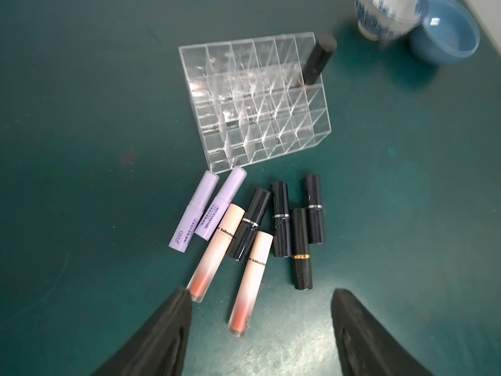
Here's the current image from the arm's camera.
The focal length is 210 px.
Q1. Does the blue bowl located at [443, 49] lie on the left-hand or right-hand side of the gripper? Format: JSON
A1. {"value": "right"}

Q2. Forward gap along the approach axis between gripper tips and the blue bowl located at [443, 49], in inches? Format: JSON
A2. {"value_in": 12.3}

